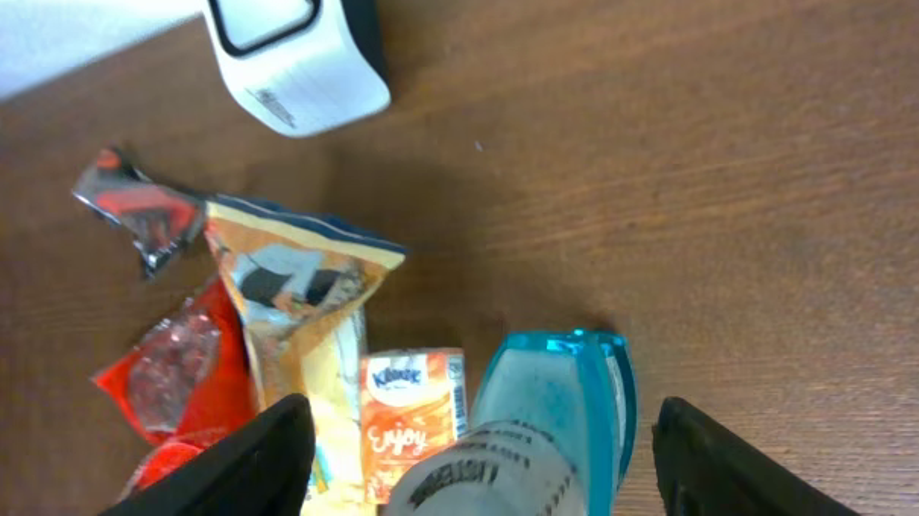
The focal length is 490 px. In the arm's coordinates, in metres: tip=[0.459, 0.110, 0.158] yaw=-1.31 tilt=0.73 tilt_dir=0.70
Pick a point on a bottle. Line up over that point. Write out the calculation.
Bottle: pixel (538, 462)
Where the gripper would land: (487, 419)
Error right in the picture ≈ 0.011 m
Error up in the picture ≈ -0.007 m
Picture right, in the arm's axes = (cos(yaw), sin(yaw)) = (cos(-1.31), sin(-1.31)) = (0.258, -0.966)
Picture up, in the arm's axes = (-sin(yaw), cos(yaw)) = (0.966, 0.258)
Move = error right · picture right + error up · picture up = 0.011 · (0.258, -0.966) + (-0.007) · (0.966, 0.258) = (-0.004, -0.012) m
Goal = tip + move = (0.459, 0.110) + (-0.004, -0.012) = (0.455, 0.098) m
Length of the move = √((-0.004)² + (-0.012)²) = 0.013 m
Lined up already (within 0.02 m)? 0.013 < 0.02, so yes
